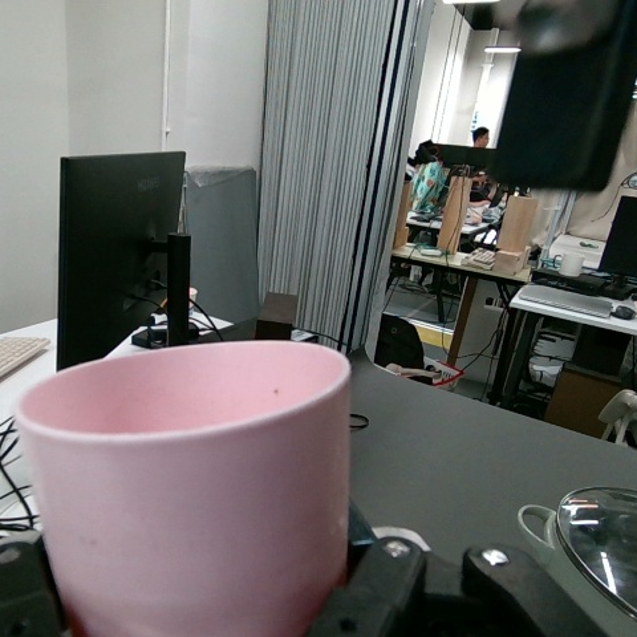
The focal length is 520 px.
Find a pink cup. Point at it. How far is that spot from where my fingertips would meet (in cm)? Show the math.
Where the fingertips would meet: pixel (218, 518), depth ≈ 16.4 cm
Pink cup: pixel (187, 499), depth ≈ 8.1 cm
Ahead = object depth - fingertip depth = 8.1 - 16.4 = -8.3 cm
Right of the fingertips ≈ 0.0 cm
Down from the fingertips ≈ -3.5 cm
Distance = √(ahead² + right² + down²) = √((-8.3)² + 0.0² + (-3.5)²) = 9.0 cm
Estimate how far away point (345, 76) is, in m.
2.230
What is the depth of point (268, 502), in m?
0.085
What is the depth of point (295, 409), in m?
0.085
